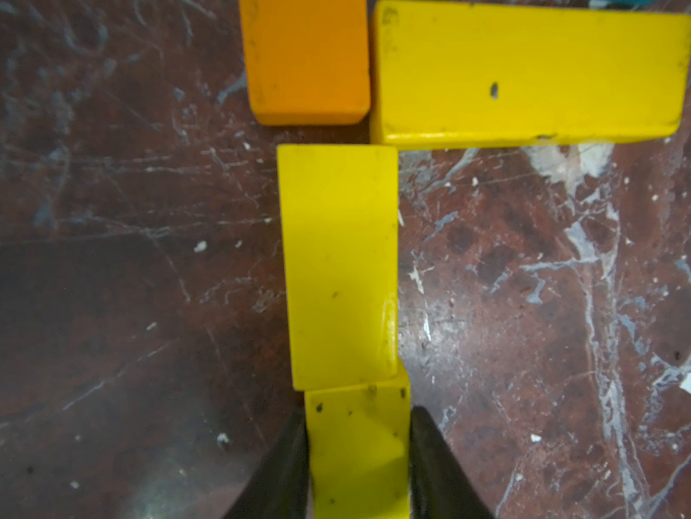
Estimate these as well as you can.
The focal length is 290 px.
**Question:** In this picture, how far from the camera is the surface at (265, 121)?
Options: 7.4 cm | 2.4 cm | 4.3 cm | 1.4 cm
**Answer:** 7.4 cm

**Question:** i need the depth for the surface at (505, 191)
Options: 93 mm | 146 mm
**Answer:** 93 mm

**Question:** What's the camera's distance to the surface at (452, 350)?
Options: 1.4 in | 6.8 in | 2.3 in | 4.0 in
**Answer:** 4.0 in

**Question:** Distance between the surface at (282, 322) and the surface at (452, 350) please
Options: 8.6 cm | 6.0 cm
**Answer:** 6.0 cm

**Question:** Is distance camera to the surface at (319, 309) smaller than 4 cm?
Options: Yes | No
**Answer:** No

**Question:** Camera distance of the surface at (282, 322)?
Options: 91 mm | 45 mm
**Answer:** 91 mm

